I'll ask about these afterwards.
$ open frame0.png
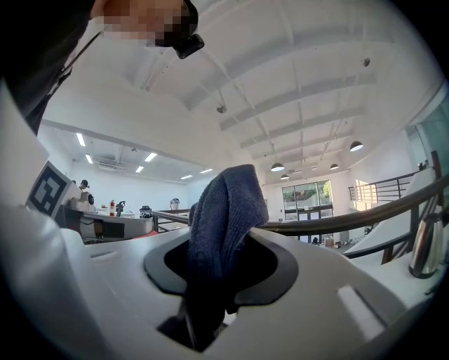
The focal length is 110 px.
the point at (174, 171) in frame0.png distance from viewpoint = 7.03 m.
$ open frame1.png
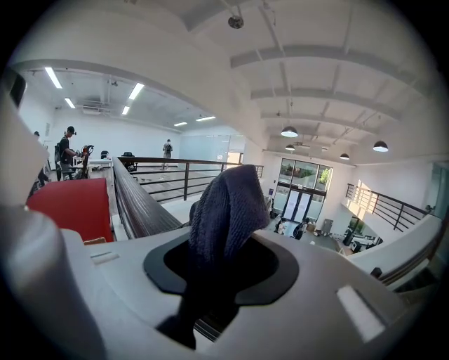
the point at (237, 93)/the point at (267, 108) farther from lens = The point at (267, 108).
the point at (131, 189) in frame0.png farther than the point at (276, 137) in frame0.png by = 1.62 m.
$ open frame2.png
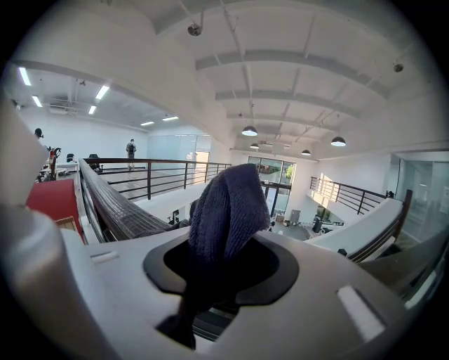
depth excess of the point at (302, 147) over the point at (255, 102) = 2.04 m.
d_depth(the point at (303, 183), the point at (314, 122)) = 2.71 m.
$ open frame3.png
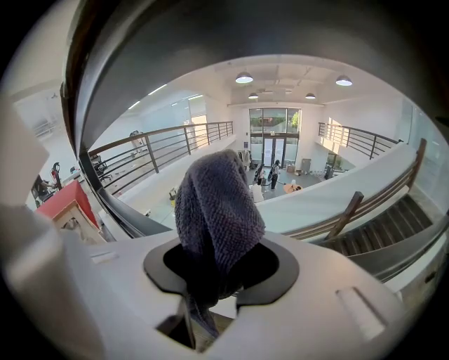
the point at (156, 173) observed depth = 2.01 m.
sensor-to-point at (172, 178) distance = 2.17 m.
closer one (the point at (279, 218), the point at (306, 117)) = The point at (279, 218).
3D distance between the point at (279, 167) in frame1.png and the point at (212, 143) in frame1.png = 4.49 m.
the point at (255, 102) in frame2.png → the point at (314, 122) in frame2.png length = 2.61 m.
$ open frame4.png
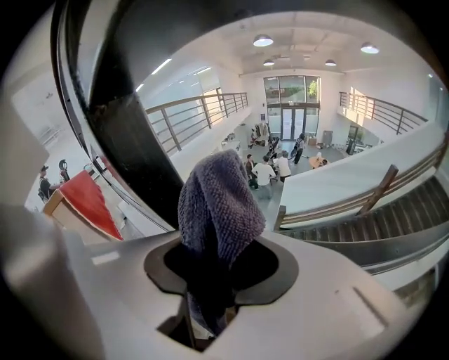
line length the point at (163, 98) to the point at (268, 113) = 6.01 m.
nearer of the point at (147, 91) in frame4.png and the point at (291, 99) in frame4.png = The point at (147, 91) in frame4.png.
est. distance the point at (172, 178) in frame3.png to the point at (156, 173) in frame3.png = 0.35 m.
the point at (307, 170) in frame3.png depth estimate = 6.20 m.
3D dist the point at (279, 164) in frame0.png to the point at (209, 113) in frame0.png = 2.72 m.
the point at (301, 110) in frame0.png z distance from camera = 2.44 m.
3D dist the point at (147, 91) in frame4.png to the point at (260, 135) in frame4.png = 7.18 m.
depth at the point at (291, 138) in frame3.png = 5.96 m.
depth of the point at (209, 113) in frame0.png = 2.78 m.
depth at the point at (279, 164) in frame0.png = 3.31 m.
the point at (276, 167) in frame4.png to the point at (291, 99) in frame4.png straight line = 4.77 m.
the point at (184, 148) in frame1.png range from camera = 6.77 m.
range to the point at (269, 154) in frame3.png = 6.98 m.
